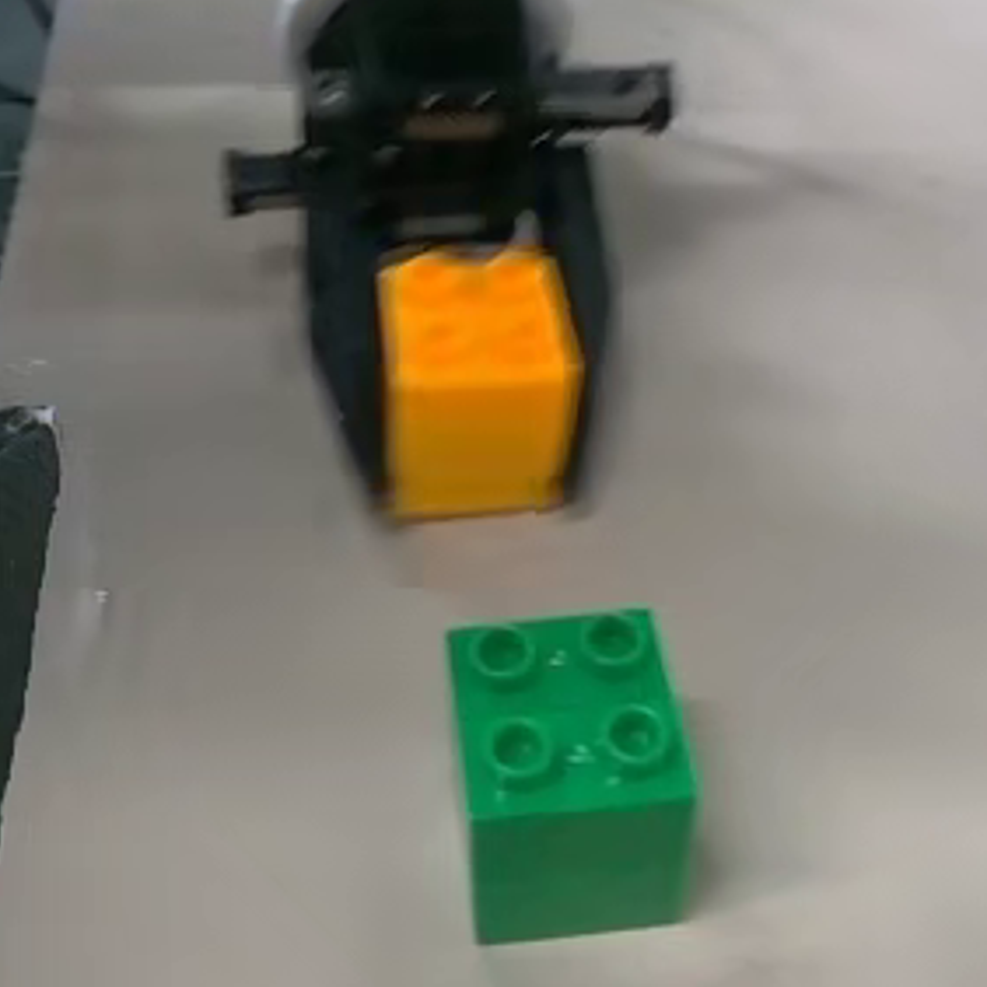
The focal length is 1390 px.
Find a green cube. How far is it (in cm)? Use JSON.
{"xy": [568, 712], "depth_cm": 18.4}
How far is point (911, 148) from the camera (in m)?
0.333
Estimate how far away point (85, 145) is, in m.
0.361
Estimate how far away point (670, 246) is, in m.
0.313
